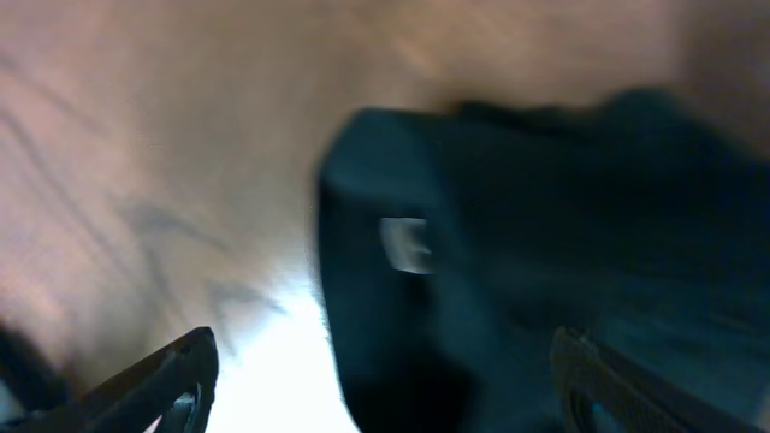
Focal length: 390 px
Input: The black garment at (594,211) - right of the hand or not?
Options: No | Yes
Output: Yes
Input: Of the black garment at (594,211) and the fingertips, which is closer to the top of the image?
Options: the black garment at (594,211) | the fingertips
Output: the black garment at (594,211)
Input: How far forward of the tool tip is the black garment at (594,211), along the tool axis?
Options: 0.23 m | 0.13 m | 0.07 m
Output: 0.13 m
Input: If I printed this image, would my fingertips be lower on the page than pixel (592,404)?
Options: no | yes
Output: no
